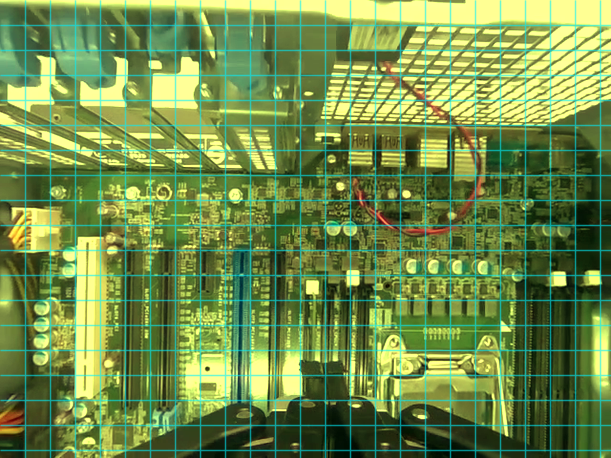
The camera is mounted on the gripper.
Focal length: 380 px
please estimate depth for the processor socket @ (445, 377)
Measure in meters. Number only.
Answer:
0.212
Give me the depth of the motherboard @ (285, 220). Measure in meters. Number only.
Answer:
0.217
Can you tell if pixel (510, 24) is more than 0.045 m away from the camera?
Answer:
Yep
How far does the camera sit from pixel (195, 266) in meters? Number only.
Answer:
0.216
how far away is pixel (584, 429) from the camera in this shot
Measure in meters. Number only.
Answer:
0.221
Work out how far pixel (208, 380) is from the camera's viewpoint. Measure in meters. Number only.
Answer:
0.215
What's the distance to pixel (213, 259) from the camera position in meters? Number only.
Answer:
0.213
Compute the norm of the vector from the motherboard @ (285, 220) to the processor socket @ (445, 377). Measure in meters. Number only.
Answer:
0.127
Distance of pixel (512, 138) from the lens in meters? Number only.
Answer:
0.199
